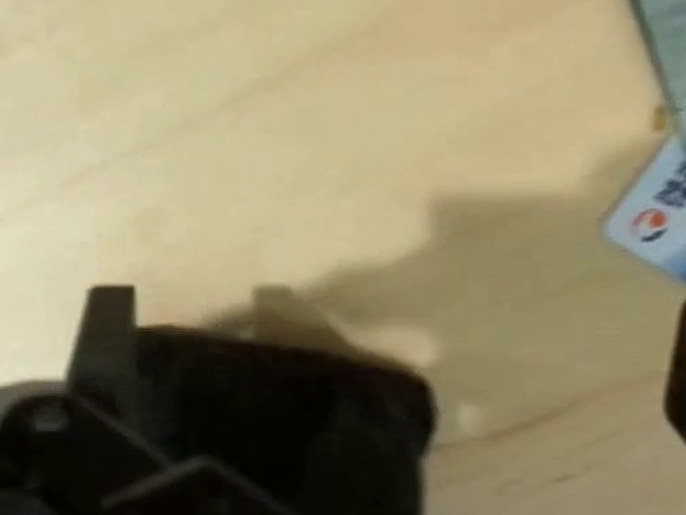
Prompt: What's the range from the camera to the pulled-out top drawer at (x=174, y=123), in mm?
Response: Estimated at 216 mm.

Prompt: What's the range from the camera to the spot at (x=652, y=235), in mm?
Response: Estimated at 256 mm.

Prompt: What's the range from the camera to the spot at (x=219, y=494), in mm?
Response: Estimated at 94 mm.

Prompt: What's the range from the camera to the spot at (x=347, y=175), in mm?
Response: Estimated at 232 mm.

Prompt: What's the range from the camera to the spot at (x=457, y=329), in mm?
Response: Estimated at 258 mm.

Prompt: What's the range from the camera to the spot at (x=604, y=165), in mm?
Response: Estimated at 246 mm.

